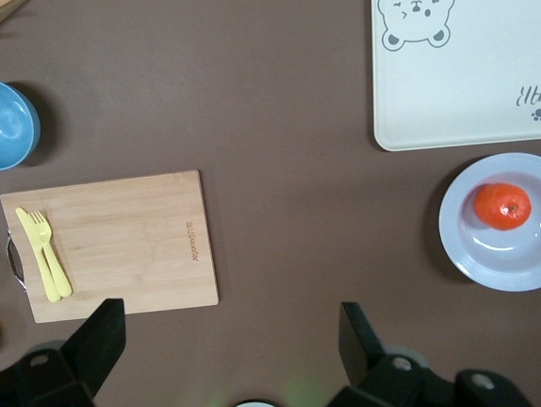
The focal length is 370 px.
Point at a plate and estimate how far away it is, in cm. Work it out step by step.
Pixel: (513, 261)
Opposite edges: (496, 155), (496, 289)
Size in pixels = 289 − 155 = 134 px
Physical size ≈ 23.1 cm
Distance from the camera = focal length × physical size / size in pixels = 370 × 23.1 / 134 = 63.8 cm
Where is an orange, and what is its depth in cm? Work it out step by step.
Pixel: (502, 204)
Opposite edges: (502, 183), (502, 229)
Size in pixels = 229 − 183 = 46 px
Physical size ≈ 7.5 cm
Distance from the camera = focal length × physical size / size in pixels = 370 × 7.5 / 46 = 60.3 cm
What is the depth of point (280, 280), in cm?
64.1
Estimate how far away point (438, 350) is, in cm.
67.4
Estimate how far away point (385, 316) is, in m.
0.659
